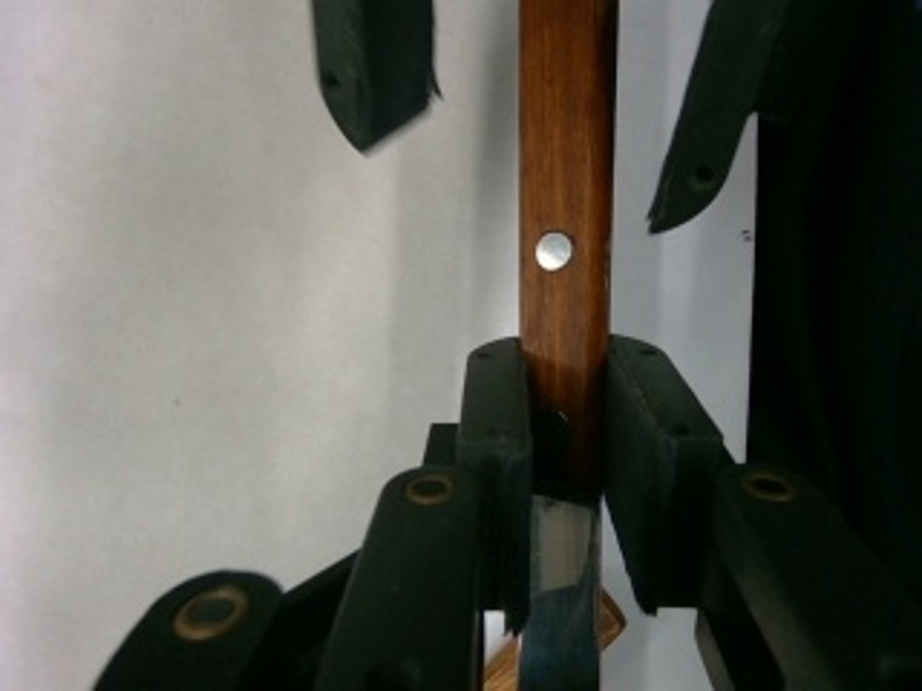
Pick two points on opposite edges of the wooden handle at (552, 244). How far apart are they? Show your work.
Actual size ~ 1.2 cm
Edge pixels: (522, 244), (608, 246)
Size in the image = sqrt((608 - 522)**2 + (246 - 244)**2) = 86 px
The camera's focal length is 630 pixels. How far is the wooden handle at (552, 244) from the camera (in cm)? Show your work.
Depth = focal length * actual size / size in the image = 630 * 1.2 / 86 = 8.8 cm
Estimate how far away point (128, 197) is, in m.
0.161
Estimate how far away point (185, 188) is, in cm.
16.1
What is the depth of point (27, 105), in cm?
16.3
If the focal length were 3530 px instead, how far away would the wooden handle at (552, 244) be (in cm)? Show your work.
Depth = focal length * actual size / size in the image = 3530 * 1.2 / 86 = 49.3 cm
